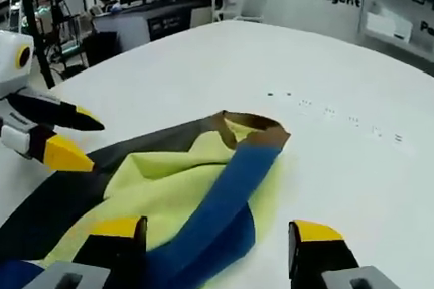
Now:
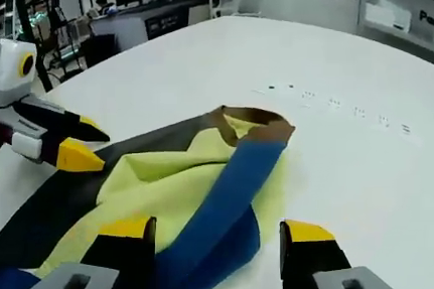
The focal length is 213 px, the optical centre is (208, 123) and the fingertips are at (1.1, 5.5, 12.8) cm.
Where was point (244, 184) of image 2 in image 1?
[241, 185]
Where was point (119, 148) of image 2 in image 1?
[124, 147]
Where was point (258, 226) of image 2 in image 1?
[253, 223]
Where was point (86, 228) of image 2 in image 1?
[89, 222]
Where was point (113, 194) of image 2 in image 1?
[119, 190]
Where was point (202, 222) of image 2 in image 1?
[202, 219]
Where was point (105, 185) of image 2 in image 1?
[112, 181]
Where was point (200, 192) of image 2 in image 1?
[201, 191]
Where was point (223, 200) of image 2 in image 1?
[221, 200]
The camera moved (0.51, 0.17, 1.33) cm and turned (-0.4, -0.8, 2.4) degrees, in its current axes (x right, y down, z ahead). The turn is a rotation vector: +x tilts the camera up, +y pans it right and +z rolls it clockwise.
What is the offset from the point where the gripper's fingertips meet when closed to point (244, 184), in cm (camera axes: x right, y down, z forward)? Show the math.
Match in image 1: (241, 185)
Lens distortion: small
Corrected for the turn = (241, 185) rotated by (0.4, 0.8, -2.4) degrees = (247, 182)
Parallax in x = 247 - 244 = 3 px, too small to triangulate
Estimated depth ≈ 14.0 cm
Right of the camera ≈ 2.5 cm
Down from the camera ≈ 4.2 cm
From the fingertips = (right, down, depth) - fingertips = (2.5, 4.2, 14.0) - (1.1, 5.5, 12.8) = (1.4, -1.3, 1.2) cm
Between the fingers? maybe
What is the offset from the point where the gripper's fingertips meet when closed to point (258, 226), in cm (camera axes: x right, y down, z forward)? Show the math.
Match in image 1: (253, 223)
Lens distortion: too large to triangulate
Estimated depth ≈ 13.7 cm
Right of the camera ≈ 3.6 cm
Down from the camera ≈ 7.4 cm
From the fingertips = (right, down, depth) - fingertips = (3.6, 7.4, 13.7) - (1.1, 5.5, 12.8) = (2.5, 1.9, 0.9) cm
Between the fingers? no
